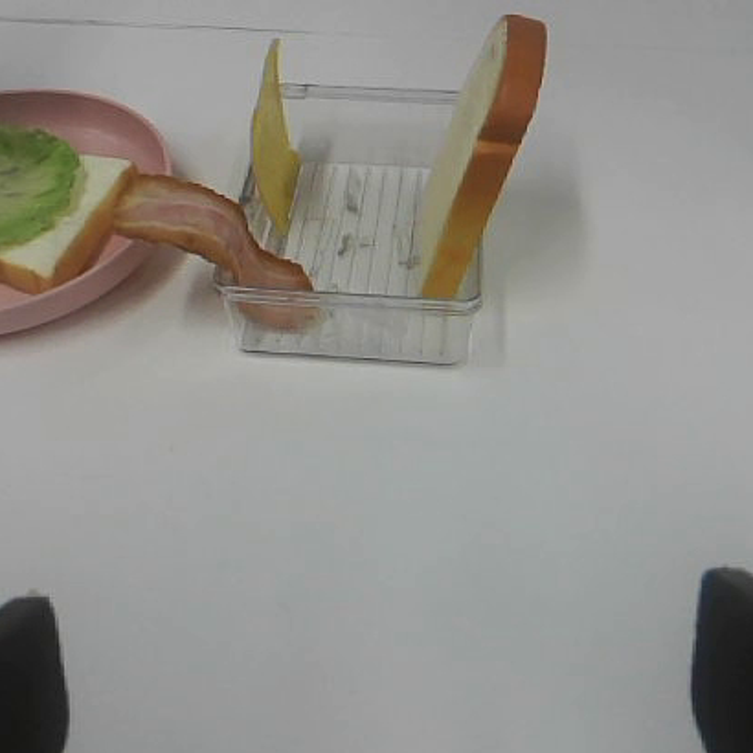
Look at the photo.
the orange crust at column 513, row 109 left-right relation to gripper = Right
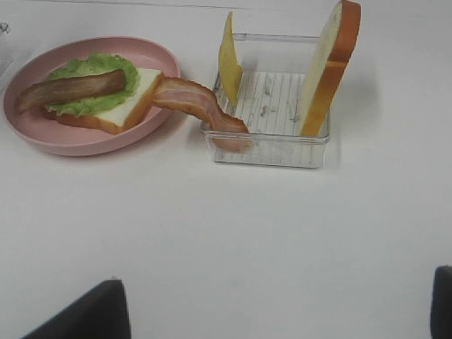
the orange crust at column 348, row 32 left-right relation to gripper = Right
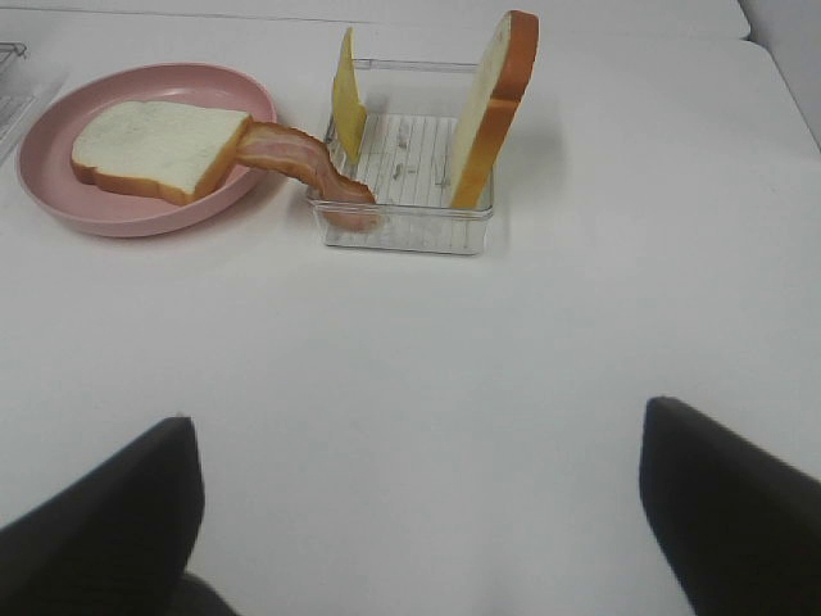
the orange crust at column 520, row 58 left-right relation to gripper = Right
